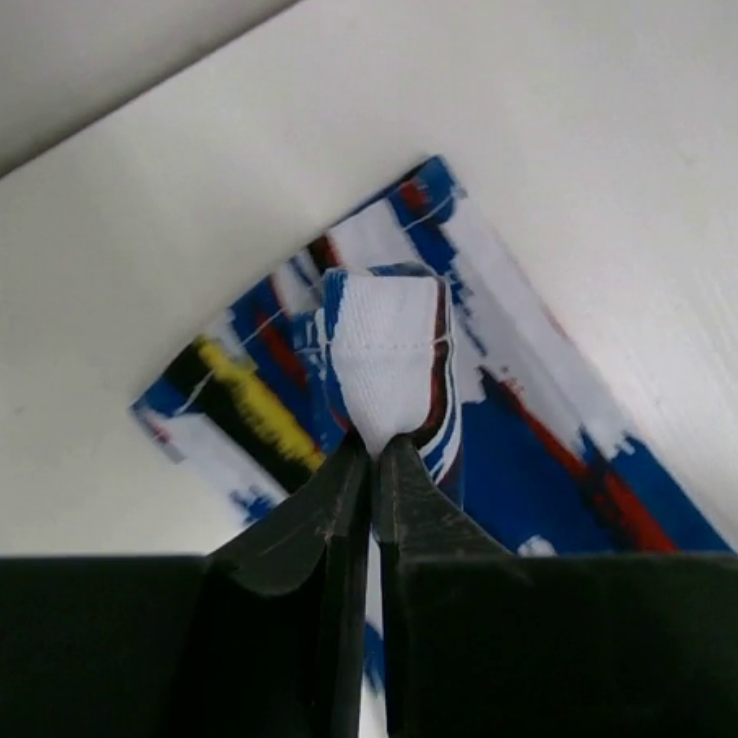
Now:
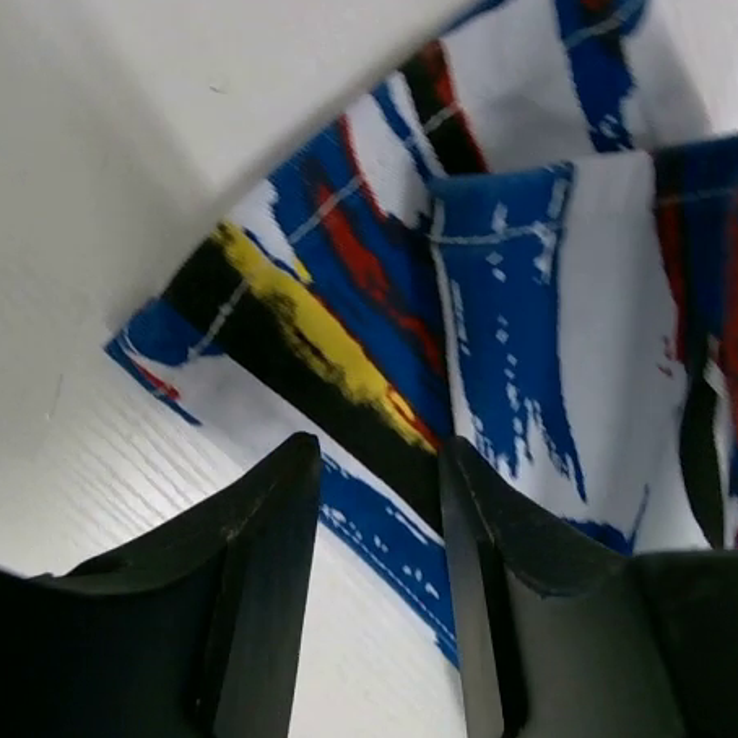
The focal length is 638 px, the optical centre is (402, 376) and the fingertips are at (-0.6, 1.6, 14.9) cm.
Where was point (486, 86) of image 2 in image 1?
[359, 254]
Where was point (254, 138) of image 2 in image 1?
[222, 285]
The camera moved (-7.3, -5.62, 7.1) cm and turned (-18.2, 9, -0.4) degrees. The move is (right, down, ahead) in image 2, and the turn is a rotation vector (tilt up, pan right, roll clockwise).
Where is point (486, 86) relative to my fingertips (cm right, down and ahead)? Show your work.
Match in image 1: (359, 254)
Lens distortion: small
Corrected for the turn = (359, 254) rotated by (18.2, -9, 0.4) degrees = (245, 14)
Parallax in x = 245 - 486 = -241 px
Pixels from centre = 245 - 402 = -157 px
Depth = (focal length * move right - pixels from centre * move ahead) / parallax = (638 * (-7.3) - (-157) * 7.1) / (-241) = (-4657.4 - (-1114.7)) / (-241) = -3542.7 / (-241) = 14.7 cm
Right of the camera = (x - centre x) * depth / focal length = (486 - 402) * 14.7 / 638 = 1.9 cm
Down from the camera = (y - centre y) * depth / focal length = (86 - 376) * 14.7 / 638 = -6.7 cm
Offset = (right, down, depth) - fingertips = (1.9, -6.7, 14.7) - (-0.6, 1.6, 14.9) = (2.5, -8.3, -0.2) cm
Between the fingers? no
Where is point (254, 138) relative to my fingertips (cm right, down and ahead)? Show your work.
Match in image 1: (222, 285)
Lens distortion: small
Corrected for the turn = (222, 285) rotated by (18.2, -9, 0.4) degrees = (82, 44)
Parallax in x = 82 - 254 = -172 px
Pixels from centre = 82 - 402 = -320 px
Depth = (focal length * move right - pixels from centre * move ahead) / parallax = (638 * (-7.3) - (-320) * 7.1) / (-172) = (-4657.4 - (-2272)) / (-172) = -2385.4 / (-172) = 13.9 cm
Right of the camera = (x - centre x) * depth / focal length = (254 - 402) * 13.9 / 638 = -3.2 cm
Down from the camera = (y - centre y) * depth / focal length = (138 - 376) * 13.9 / 638 = -5.2 cm
Offset = (right, down, depth) - fingertips = (-3.2, -5.2, 13.9) - (-0.6, 1.6, 14.9) = (-2.6, -6.8, -1.0) cm
Between the fingers? no
